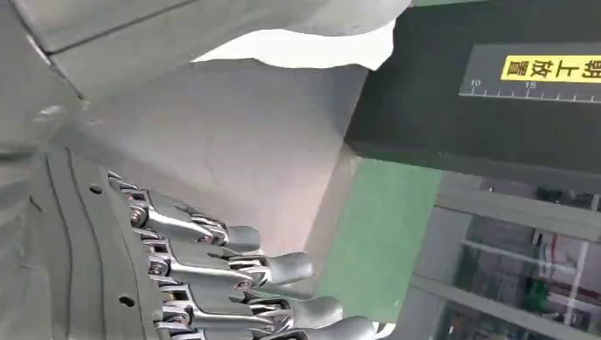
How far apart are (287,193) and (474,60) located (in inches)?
7.34

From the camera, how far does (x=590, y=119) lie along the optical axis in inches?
9.93

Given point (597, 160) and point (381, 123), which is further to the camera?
point (381, 123)

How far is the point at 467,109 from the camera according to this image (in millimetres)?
299

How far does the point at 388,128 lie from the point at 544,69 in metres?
0.120

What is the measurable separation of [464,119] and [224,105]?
7.30 inches

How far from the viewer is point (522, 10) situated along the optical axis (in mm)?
306

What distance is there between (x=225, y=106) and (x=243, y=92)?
0.017 meters

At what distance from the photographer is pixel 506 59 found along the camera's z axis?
0.298 metres

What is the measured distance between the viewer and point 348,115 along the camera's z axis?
34.9 centimetres

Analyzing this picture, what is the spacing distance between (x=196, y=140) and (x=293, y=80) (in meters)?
0.096

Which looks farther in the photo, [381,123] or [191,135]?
[381,123]

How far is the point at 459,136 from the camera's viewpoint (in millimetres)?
294

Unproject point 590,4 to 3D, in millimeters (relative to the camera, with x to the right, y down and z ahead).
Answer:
(211, -121, 282)

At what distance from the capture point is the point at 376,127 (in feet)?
1.102

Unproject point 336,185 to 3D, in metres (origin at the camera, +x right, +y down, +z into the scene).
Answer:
(0.033, 0.014, 0.352)

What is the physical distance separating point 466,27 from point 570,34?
7.7cm

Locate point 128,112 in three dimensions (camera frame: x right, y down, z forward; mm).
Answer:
(-84, -28, 184)

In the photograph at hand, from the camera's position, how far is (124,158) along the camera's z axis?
0.609 ft

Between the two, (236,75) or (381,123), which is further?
(381,123)

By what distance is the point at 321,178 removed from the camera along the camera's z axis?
0.331 metres
